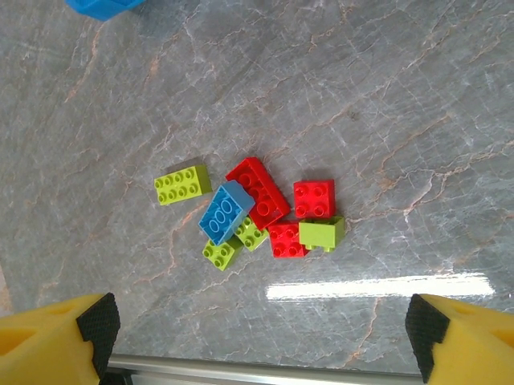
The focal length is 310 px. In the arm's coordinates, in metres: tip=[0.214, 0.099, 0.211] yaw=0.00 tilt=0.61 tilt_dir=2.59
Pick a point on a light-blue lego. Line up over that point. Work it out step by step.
Light-blue lego: at (230, 204)
Where the gripper would land: (381, 201)
Gap right in the picture ≈ -0.122 m
Gap up in the picture ≈ -0.007 m
Picture right, in the arm's axes = (cos(yaw), sin(yaw)) = (cos(0.00), sin(0.00)) = (1.000, 0.000)
Picture up, in the arm's axes = (-sin(yaw), cos(yaw)) = (0.000, 1.000)
Move = gap right * picture right + gap up * picture up = -0.122 * (1.000, 0.000) + (-0.007) * (0.000, 1.000) = (-0.122, -0.007) m
Goal = tip + move = (0.214, 0.099) + (-0.122, -0.007) = (0.092, 0.092) m
Distance to move = sqrt((-0.122)^2 + (-0.007)^2) = 0.122 m
Lined up to begin with (within 0.02 m)? 0.122 >= 0.02, so no
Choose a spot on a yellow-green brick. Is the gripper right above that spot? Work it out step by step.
Yellow-green brick: at (188, 184)
Where the gripper would land: (381, 201)
Gap right in the picture ≈ -0.193 m
Gap up in the picture ≈ 0.005 m
Picture right, in the arm's axes = (cos(yaw), sin(yaw)) = (cos(0.00), sin(0.00)) = (1.000, 0.000)
Picture up, in the arm's axes = (-sin(yaw), cos(yaw)) = (0.000, 1.000)
Move = gap right * picture right + gap up * picture up = -0.193 * (1.000, 0.000) + 0.005 * (0.000, 1.000) = (-0.193, 0.005) m
Goal = tip + move = (0.214, 0.099) + (-0.193, 0.005) = (0.021, 0.104) m
Distance to move = sqrt((-0.193)^2 + 0.005^2) = 0.193 m
Lined up (within 0.02 m)? 0.193 >= 0.02, so no
